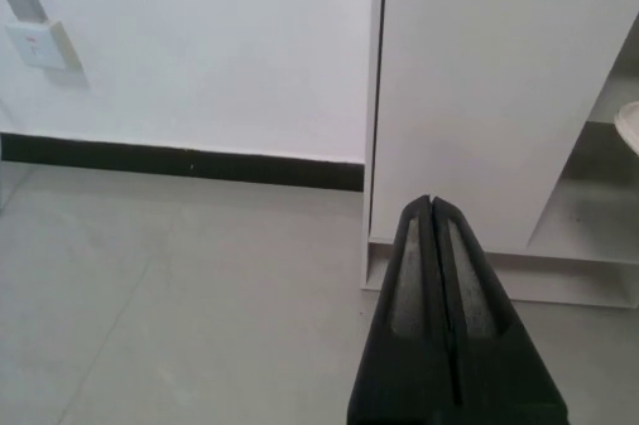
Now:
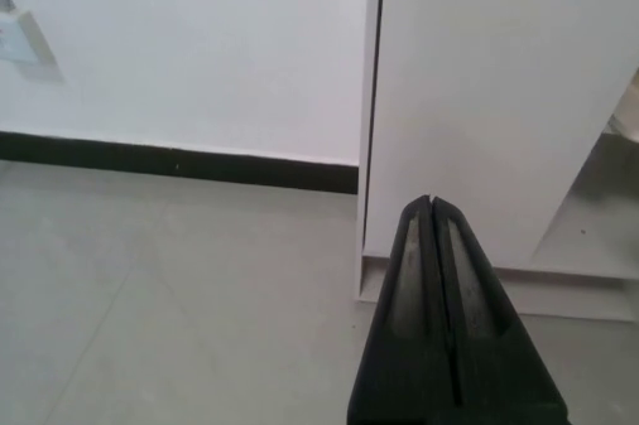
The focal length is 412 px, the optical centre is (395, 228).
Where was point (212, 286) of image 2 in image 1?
[225, 276]
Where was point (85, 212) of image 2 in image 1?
[104, 210]
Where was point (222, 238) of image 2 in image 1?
[234, 233]
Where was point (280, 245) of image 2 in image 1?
[290, 239]
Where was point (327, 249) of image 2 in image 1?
[334, 242]
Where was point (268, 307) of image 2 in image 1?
[278, 294]
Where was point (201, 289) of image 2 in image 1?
[214, 279]
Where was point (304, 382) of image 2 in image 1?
[314, 363]
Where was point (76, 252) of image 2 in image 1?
[95, 246]
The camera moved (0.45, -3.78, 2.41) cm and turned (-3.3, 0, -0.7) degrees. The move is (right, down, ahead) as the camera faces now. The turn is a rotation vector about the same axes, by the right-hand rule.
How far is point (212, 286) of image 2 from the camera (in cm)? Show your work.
Same point in image 1: (225, 276)
Lens distortion: small
Corrected for the turn = (225, 276) rotated by (3.3, 0, 0.7) degrees = (225, 250)
Parallax in y = 250 - 286 = -36 px
Pixels from centre = 250 - 228 = 22 px
Depth = (focal length * move down - pixels from centre * move ahead) / parallax = (412 * (-3.78) - 22 * 2.41) / (-36) = (-1557.36 - 53.02) / (-36) = -1610.38 / (-36) = 44.7 cm
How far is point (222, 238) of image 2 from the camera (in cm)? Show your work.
Same point in image 1: (234, 233)
Lens distortion: small
Corrected for the turn = (234, 233) rotated by (3.3, 0, 0.7) degrees = (234, 207)
Parallax in y = 207 - 238 = -31 px
Pixels from centre = 207 - 228 = -21 px
Depth = (focal length * move down - pixels from centre * move ahead) / parallax = (412 * (-3.78) - (-21) * 2.41) / (-31) = (-1557.36 - (-50.61)) / (-31) = -1506.75 / (-31) = 48.6 cm
